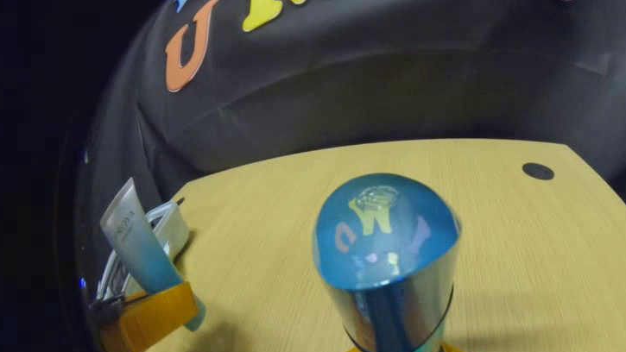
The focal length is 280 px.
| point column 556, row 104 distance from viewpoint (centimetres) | 41.1 |
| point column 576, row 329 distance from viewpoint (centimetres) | 10.3 |
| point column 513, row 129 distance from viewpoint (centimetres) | 47.7 |
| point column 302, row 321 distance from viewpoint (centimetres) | 20.0 |
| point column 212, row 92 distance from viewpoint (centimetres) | 68.7 |
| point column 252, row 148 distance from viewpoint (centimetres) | 73.4 |
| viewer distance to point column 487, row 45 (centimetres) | 41.9 |
